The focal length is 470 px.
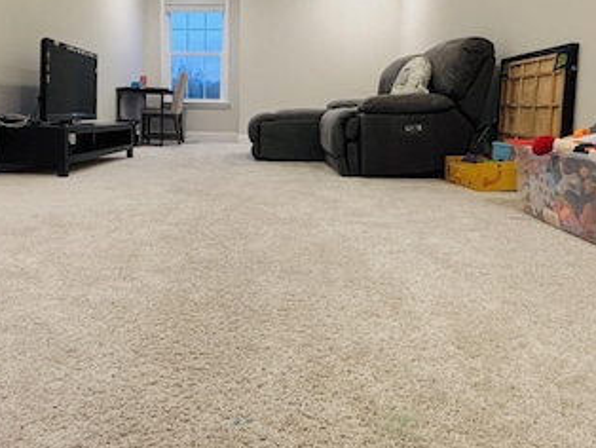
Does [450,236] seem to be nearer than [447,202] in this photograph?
Yes

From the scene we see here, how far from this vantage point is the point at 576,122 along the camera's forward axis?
244cm

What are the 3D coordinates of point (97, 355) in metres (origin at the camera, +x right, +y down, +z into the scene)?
(-0.33, 0.20, 0.76)

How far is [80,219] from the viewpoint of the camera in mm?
1663

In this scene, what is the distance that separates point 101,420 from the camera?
0.62 meters

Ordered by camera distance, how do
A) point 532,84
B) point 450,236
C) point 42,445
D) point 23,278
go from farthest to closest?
point 532,84
point 450,236
point 23,278
point 42,445

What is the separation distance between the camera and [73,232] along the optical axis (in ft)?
4.85

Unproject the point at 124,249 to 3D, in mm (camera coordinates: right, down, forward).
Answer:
(-505, 63, 1322)

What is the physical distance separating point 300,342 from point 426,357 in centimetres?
20

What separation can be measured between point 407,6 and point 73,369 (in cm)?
570

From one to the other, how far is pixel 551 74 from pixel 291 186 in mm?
1511

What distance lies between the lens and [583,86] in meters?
2.33

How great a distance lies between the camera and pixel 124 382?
27.5 inches

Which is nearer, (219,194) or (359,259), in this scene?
(359,259)

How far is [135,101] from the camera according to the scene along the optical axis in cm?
548

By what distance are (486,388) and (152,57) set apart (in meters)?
6.36

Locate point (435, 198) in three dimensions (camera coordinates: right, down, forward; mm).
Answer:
(650, -154, 2358)

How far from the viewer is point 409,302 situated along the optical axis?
40.9 inches

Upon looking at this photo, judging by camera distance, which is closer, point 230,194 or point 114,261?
point 114,261

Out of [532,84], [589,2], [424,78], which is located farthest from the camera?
[424,78]

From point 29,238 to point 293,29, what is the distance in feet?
16.7

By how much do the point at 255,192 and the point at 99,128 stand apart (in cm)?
161

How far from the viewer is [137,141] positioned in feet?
18.1
